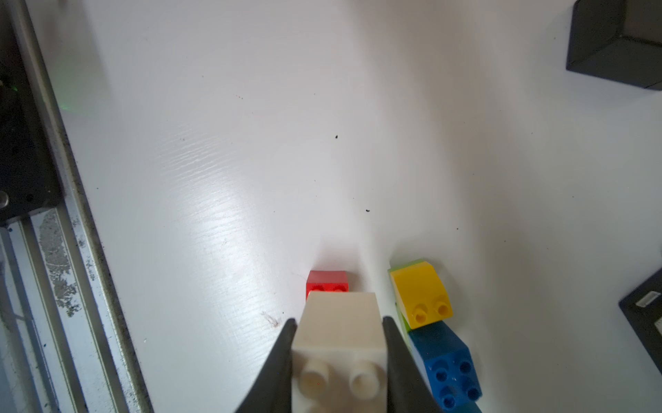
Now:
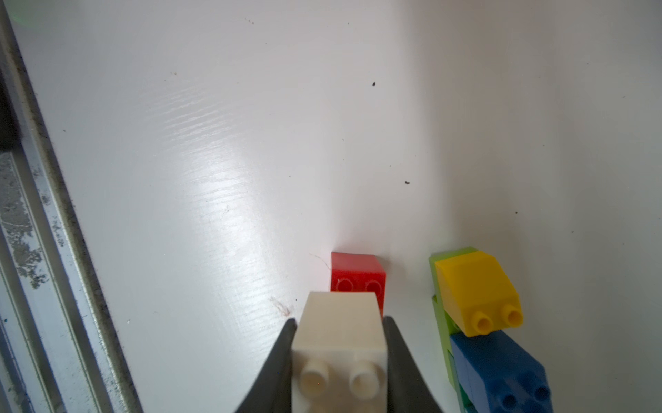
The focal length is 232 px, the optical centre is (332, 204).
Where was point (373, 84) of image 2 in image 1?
[337, 136]
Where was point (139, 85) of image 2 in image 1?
[155, 150]
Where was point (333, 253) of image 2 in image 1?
[312, 271]
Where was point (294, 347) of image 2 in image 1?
on the gripper
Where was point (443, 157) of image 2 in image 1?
[394, 189]
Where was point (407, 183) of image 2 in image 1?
[367, 211]
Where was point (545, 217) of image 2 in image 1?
[481, 230]
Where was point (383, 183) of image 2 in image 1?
[348, 212]
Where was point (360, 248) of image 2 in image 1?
[333, 266]
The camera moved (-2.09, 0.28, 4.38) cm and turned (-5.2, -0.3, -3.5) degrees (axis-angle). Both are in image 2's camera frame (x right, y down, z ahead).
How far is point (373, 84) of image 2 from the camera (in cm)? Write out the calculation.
Same point in image 1: (337, 136)
Lens distortion: small, but non-square pixels can throw off triangulation
Depth by eye ≈ 16.4 cm
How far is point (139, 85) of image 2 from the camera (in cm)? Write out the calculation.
Same point in image 1: (155, 150)
Lens distortion: small, but non-square pixels can throw off triangulation
Depth by eye ≈ 15.6 cm
